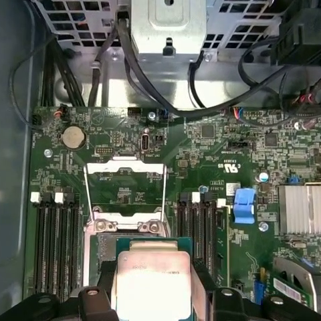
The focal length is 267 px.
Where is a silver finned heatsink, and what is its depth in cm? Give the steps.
Location: (307, 209)
Opposite edges: (308, 185), (308, 233)
Size in pixels = 233 − 185 = 48 px
True size ≈ 4.1 cm
Distance = focal length × true size / size in pixels = 267 × 4.1 / 48 = 22.8 cm
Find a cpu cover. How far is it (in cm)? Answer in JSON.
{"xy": [125, 167], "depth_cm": 24.0}
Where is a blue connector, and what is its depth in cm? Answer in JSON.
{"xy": [246, 204], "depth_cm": 23.3}
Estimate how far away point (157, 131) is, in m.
0.24
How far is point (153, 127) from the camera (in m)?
0.24
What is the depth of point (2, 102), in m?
0.20
